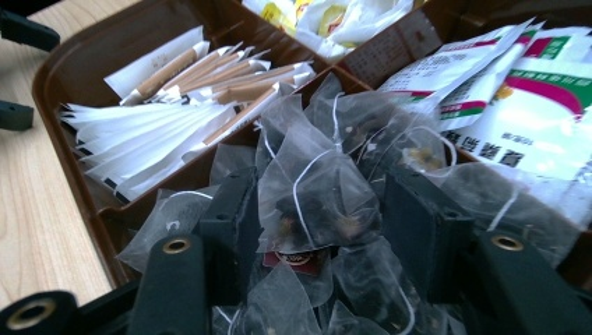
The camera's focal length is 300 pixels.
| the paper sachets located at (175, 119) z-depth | 14.5 centimetres. |
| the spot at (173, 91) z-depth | 17.9 centimetres. |
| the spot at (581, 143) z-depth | 11.8 centimetres. |
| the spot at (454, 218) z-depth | 6.7 centimetres. |
